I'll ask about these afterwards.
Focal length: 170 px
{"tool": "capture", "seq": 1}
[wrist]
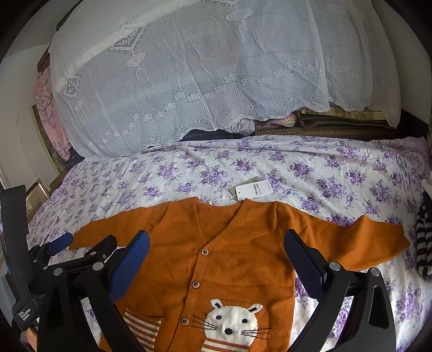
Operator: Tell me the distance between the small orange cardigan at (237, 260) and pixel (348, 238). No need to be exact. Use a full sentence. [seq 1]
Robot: The small orange cardigan at (237, 260) and pixel (348, 238) sit about 20 centimeters from each other.
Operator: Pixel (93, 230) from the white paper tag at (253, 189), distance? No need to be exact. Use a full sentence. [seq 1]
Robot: The distance from pixel (93, 230) to the white paper tag at (253, 189) is 45 centimeters.
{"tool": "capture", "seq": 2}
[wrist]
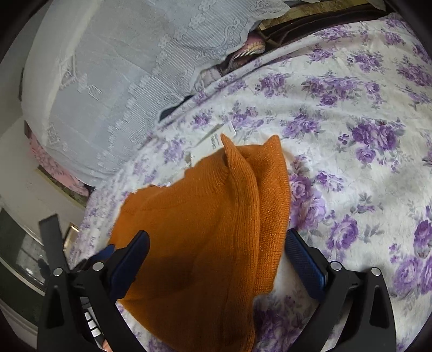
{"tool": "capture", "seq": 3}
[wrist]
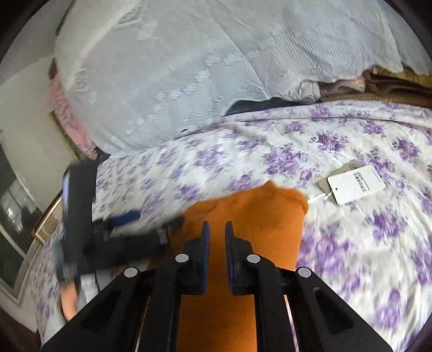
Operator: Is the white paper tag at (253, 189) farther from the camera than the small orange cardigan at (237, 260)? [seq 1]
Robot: yes
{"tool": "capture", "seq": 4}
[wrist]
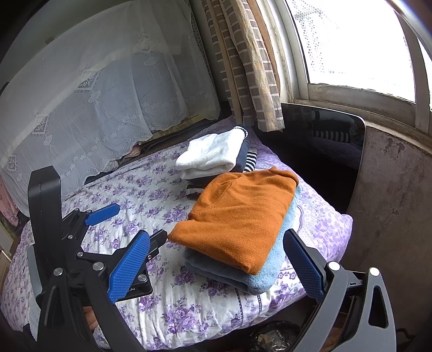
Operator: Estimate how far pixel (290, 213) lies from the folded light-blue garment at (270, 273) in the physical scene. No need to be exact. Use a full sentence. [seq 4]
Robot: Between the folded light-blue garment at (270, 273) and pixel (290, 213), the distance is 13 centimeters.
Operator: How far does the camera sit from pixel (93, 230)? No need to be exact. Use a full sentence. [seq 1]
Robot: The scene depth at pixel (93, 230) is 35 centimeters.
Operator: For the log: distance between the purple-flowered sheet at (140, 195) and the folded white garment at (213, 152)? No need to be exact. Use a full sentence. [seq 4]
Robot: The segment joining the purple-flowered sheet at (140, 195) and the folded white garment at (213, 152) has a length of 37 centimeters.
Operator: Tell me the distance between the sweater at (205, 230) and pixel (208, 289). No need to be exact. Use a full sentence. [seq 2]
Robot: The direct distance between the sweater at (205, 230) and pixel (208, 289) works out to 5 centimeters.
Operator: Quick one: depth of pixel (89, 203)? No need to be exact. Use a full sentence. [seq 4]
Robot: The z-distance from the camera to pixel (89, 203) is 68 centimeters.
